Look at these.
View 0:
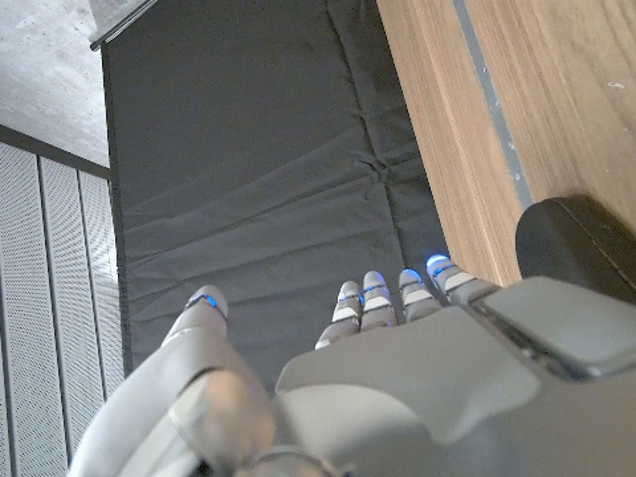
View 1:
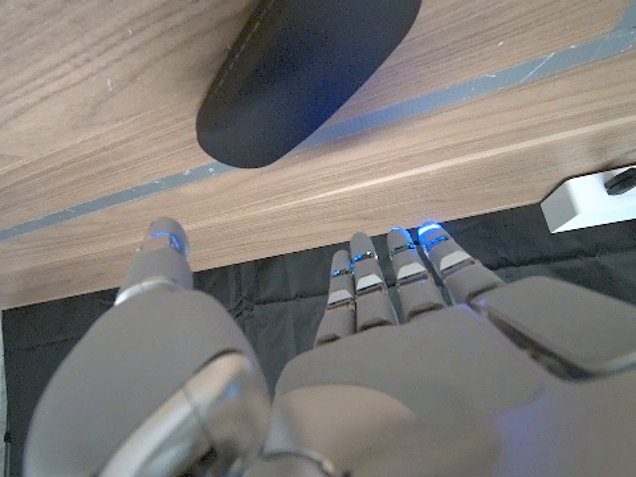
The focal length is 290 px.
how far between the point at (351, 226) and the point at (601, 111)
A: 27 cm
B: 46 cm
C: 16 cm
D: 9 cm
A
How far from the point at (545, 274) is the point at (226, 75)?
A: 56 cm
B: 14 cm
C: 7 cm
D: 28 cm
A
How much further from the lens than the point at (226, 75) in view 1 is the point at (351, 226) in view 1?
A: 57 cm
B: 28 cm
B
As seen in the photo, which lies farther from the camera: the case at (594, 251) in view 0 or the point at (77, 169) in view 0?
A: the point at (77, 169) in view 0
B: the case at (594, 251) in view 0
A
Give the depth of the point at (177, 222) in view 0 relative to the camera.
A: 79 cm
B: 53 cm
A
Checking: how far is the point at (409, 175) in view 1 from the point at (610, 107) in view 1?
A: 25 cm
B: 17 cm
B
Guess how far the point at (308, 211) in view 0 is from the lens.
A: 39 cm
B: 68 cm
B
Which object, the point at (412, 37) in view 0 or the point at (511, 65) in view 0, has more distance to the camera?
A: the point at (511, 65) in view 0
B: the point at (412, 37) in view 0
B
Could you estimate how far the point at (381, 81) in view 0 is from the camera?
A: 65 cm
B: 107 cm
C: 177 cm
A
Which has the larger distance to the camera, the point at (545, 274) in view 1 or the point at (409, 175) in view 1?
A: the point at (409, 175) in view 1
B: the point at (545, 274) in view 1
B
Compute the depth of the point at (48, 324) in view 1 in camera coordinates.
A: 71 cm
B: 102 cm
A
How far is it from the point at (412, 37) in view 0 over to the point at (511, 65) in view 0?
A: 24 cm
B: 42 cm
A
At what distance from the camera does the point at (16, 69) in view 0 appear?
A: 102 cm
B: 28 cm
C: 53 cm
A
